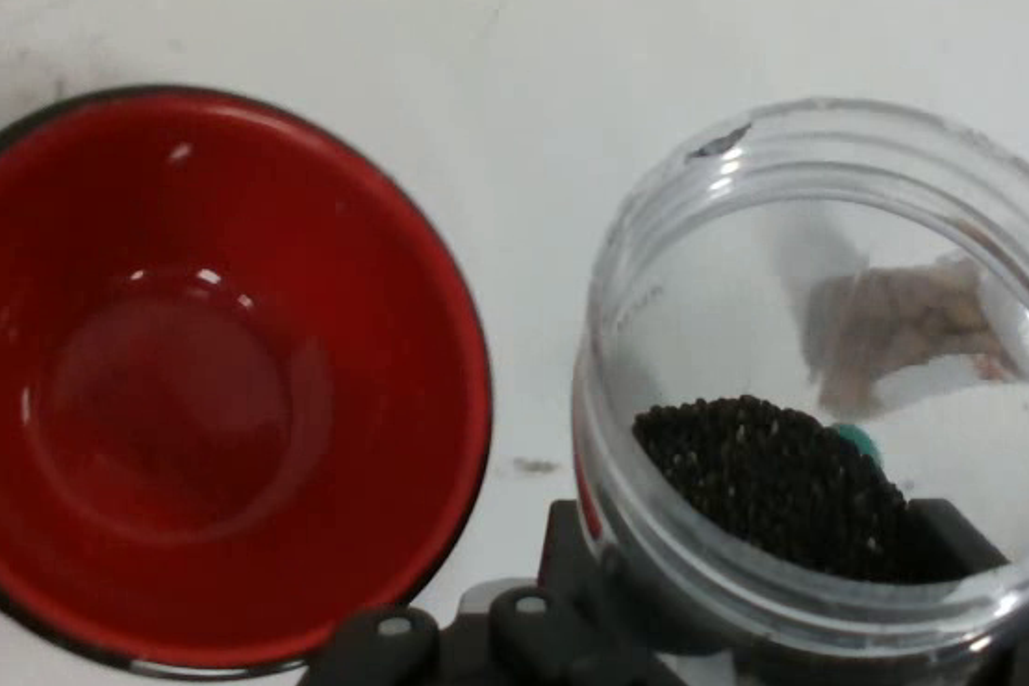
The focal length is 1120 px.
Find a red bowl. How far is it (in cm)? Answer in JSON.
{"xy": [236, 373], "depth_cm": 35.0}
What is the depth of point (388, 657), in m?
0.13
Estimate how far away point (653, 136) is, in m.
0.47
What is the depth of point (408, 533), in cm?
32.4
